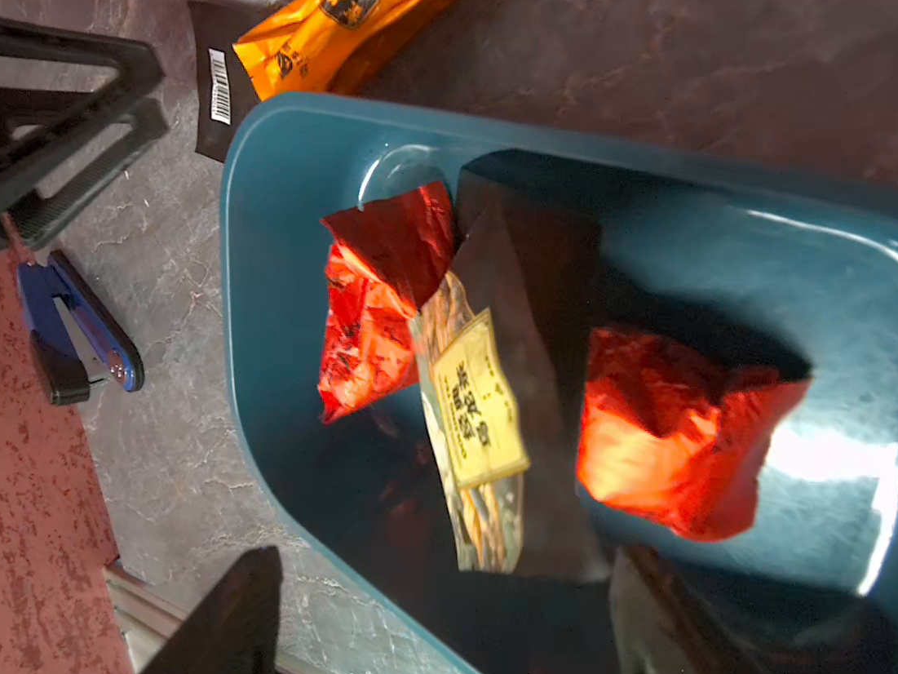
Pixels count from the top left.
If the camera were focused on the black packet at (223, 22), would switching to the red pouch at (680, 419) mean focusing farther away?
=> No.
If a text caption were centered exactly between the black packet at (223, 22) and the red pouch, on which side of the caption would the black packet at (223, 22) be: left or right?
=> Left.
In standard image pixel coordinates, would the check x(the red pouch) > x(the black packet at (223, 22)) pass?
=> Yes.
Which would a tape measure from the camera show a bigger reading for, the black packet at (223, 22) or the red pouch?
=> The black packet.
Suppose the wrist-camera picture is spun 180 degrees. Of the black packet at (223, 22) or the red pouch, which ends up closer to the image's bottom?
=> The black packet.
